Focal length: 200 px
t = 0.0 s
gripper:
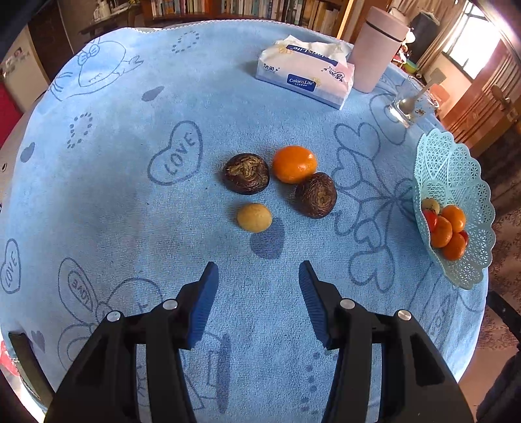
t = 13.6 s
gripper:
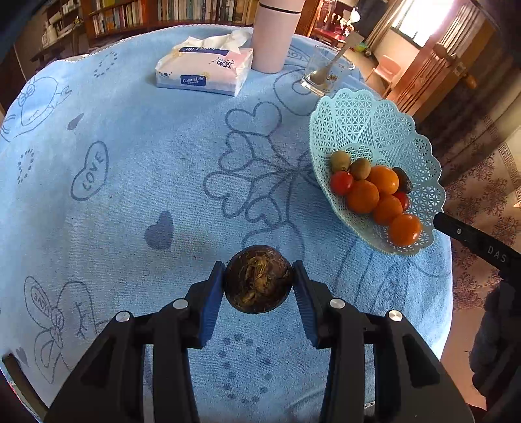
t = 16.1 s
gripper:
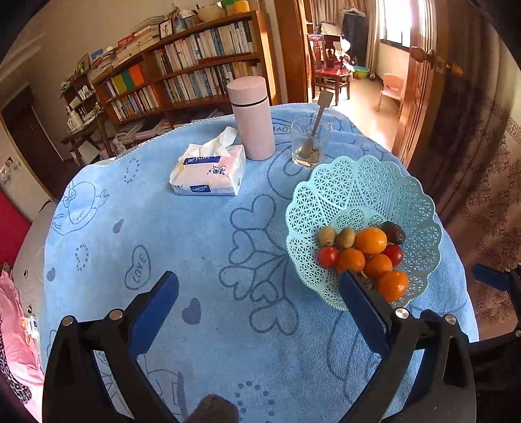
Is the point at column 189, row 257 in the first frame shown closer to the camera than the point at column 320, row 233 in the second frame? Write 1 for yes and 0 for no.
1
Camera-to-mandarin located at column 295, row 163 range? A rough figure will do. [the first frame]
~168 mm
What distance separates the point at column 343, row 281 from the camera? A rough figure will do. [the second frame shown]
~189 mm
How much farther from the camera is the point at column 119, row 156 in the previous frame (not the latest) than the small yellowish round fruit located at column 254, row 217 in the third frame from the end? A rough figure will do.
29 mm
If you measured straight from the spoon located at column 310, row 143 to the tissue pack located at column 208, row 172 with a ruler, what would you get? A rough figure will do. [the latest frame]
~173 mm
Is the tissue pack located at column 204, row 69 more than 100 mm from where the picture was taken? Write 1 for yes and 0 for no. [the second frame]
1
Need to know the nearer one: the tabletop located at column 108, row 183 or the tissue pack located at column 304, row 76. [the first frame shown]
the tabletop
